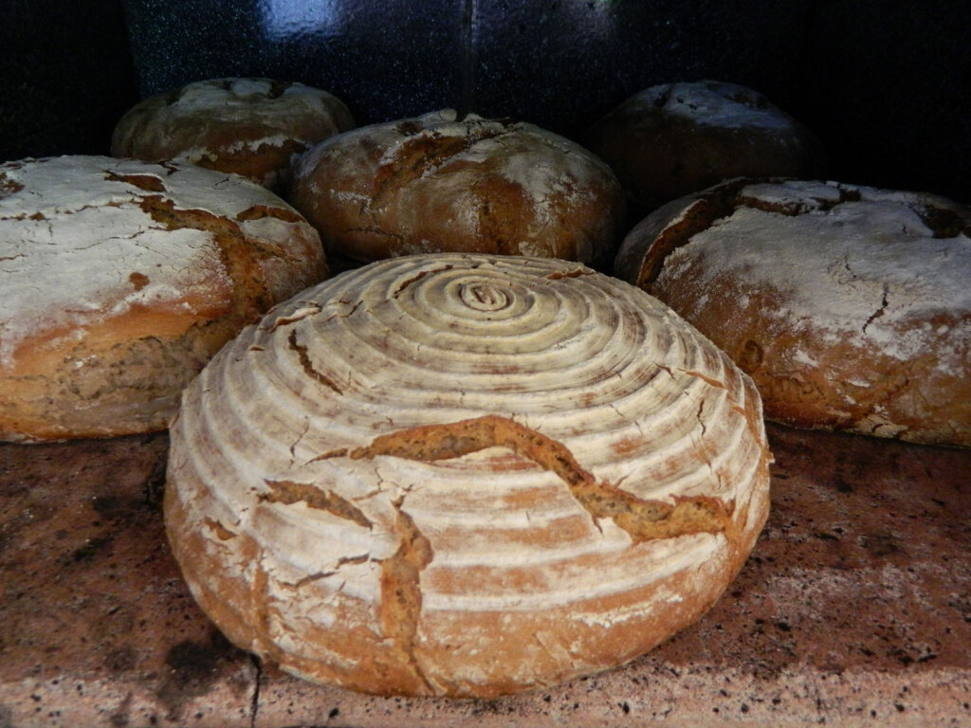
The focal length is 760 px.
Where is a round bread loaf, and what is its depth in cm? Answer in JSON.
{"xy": [467, 477], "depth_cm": 28.8}
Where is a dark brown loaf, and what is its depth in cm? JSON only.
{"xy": [457, 192], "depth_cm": 54.1}
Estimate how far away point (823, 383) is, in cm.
42.1
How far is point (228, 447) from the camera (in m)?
0.312
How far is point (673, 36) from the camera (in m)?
0.746
